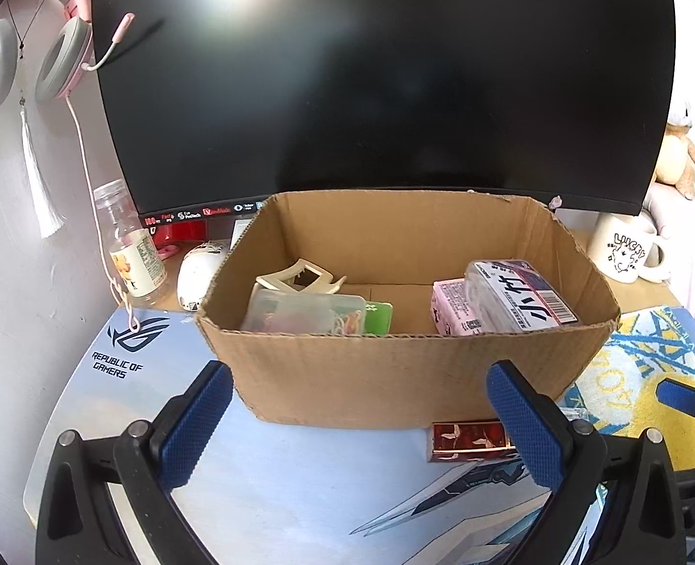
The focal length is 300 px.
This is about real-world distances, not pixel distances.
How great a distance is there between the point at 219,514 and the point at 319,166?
27.1cm

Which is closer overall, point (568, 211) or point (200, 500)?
point (200, 500)

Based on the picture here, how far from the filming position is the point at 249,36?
159 millimetres

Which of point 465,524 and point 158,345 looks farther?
point 158,345

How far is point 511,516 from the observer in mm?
123

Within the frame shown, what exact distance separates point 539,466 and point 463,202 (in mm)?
216

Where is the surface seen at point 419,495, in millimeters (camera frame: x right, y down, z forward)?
(42, 130, 147)

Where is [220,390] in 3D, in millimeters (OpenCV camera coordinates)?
(-46, 39, 96)

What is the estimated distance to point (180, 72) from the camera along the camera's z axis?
0.171 m

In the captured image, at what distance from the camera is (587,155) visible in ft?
0.695

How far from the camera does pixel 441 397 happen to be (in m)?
0.147

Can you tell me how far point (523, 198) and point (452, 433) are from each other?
0.201 meters

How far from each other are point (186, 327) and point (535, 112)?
38.8 cm

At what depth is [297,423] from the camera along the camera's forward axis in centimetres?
18.7

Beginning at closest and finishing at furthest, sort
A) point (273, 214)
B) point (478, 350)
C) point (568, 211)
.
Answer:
1. point (478, 350)
2. point (273, 214)
3. point (568, 211)

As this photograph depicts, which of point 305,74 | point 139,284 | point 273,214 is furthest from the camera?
point 139,284

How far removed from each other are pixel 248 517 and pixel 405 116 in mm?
304

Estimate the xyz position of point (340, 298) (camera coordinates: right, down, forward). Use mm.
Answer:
(-4, 9, 176)

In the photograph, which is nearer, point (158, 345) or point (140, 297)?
point (158, 345)

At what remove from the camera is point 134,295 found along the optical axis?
0.288 m

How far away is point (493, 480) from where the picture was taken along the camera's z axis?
0.479 ft

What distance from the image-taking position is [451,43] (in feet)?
0.533

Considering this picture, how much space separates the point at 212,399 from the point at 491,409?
15.4cm
